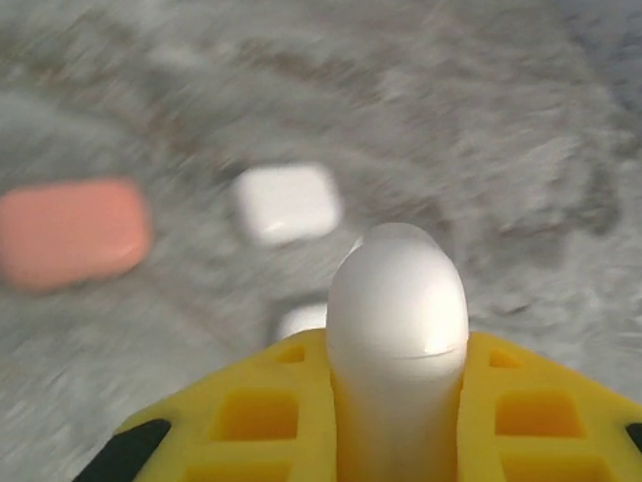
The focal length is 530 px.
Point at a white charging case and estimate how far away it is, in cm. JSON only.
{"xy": [398, 308], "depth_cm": 6.7}
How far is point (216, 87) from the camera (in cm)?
33.4
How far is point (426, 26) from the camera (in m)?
0.511
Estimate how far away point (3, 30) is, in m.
0.277
